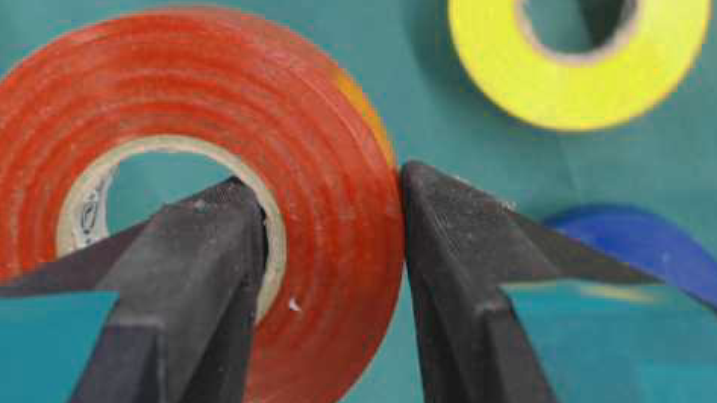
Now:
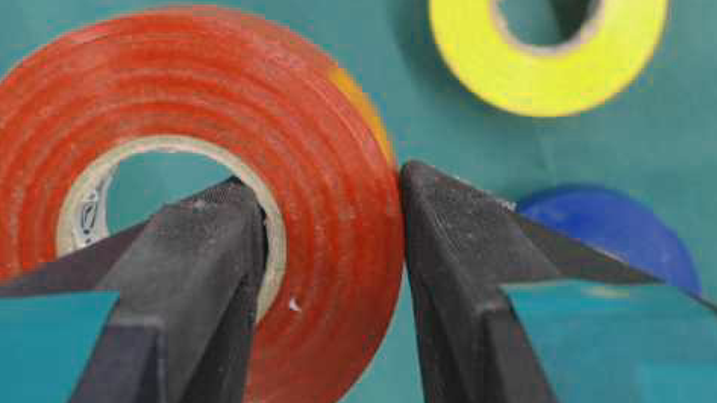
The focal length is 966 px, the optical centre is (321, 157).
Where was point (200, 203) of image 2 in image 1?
on the gripper
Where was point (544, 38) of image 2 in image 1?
[573, 45]
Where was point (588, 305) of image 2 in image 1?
on the gripper
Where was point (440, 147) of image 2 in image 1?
[458, 162]
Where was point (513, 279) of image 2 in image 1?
on the gripper
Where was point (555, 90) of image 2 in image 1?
[585, 101]
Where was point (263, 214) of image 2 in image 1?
moved
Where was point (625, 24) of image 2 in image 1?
[662, 31]
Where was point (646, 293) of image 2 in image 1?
on the gripper
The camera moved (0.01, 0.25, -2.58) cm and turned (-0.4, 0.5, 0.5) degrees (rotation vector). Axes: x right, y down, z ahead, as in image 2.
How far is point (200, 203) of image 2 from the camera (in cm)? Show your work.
Match in image 1: it moves with the camera, so can't triangulate
Depth by eye ≈ 13.4 cm
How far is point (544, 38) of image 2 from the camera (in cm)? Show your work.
Match in image 1: (573, 45)
Lens distortion: small
With the camera's turn undone = (573, 45) rotated by (0.4, -0.5, -0.5) degrees = (563, 36)
Parallax in x = 563 − 544 = 19 px
Pixels from centre = 563 − 321 = 242 px
Depth = (focal length × move right − pixels from centre × move ahead) / parallax = (966 × 0.01 − 242 × (-2.58)) / 19 = (9.66 − (-624.36)) / 19 = 634.02 / 19 = 33.4 cm
